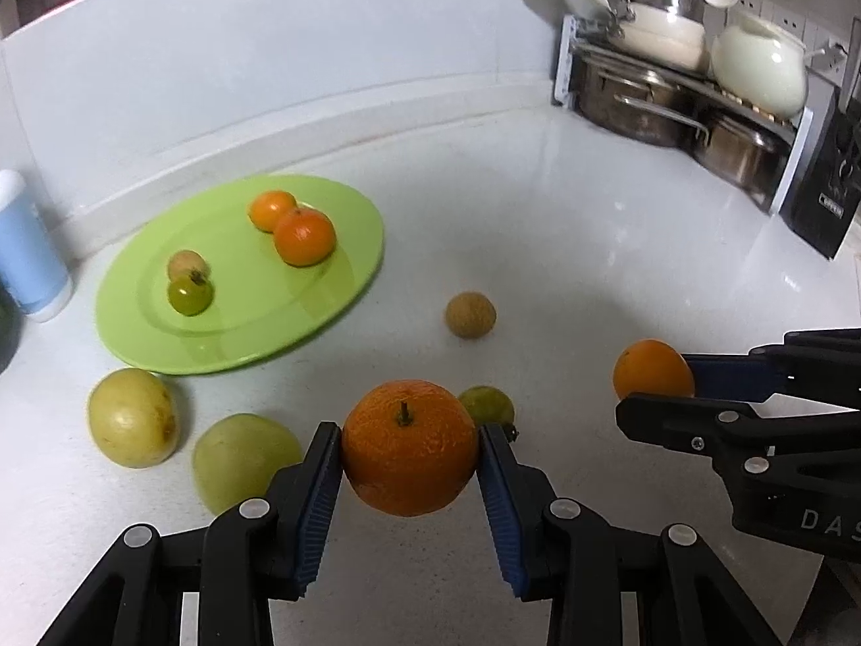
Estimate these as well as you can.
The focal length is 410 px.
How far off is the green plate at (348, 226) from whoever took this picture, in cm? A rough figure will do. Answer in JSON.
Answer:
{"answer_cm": 28}
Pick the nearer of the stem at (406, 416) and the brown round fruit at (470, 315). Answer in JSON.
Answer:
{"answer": "stem"}
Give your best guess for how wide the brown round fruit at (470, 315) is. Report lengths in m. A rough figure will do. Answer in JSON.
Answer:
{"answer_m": 0.03}
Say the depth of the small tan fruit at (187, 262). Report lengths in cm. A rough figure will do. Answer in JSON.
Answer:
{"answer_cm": 24}
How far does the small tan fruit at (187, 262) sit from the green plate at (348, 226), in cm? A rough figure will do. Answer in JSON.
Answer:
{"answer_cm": 12}
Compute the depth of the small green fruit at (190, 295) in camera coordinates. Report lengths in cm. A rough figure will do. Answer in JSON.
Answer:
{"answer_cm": 22}
